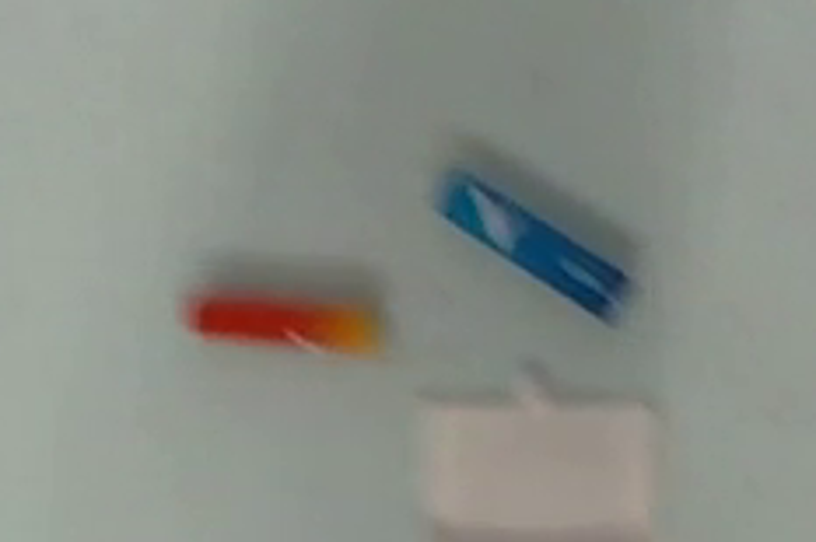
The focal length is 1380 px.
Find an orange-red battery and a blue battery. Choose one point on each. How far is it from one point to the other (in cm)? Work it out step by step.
Orange-red battery: at (260, 319), depth ~ 29.7 cm
Blue battery: at (478, 208), depth ~ 27.7 cm
Offset in the image plane ~ 4.9 cm
Depth offset = 29.7 - 27.7 = 2.0 cm
Straight-line distance = sqrt(offset in the image plane**2 + depth offset**2) = sqrt(4.9**2 + 2.0**2) = 5.3 cm
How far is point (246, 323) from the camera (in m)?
0.298
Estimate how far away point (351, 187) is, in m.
0.294
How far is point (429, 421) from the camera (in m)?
0.292
